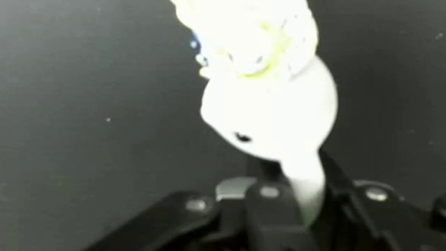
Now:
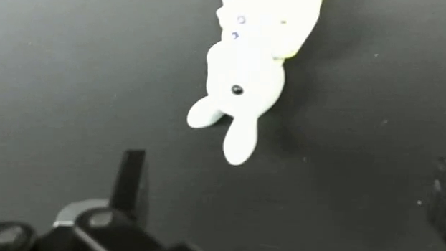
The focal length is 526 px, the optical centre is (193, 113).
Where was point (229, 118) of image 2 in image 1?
moved
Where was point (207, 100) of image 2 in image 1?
moved
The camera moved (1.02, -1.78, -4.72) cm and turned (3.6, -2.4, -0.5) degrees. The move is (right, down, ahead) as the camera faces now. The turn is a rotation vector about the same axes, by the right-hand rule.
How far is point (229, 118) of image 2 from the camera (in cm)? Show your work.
Match in image 1: it moved, so can't triangulate
Depth by eye ≈ 23.6 cm
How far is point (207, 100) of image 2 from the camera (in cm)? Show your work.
Match in image 1: it moved, so can't triangulate
Depth by eye ≈ 22.7 cm
